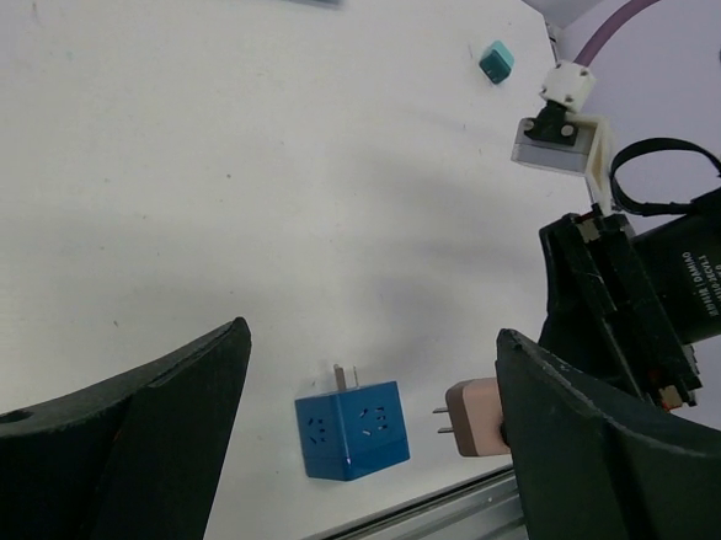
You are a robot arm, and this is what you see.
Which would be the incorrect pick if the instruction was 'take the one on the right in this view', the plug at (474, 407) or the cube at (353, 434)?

the cube

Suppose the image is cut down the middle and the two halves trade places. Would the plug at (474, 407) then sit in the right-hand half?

no

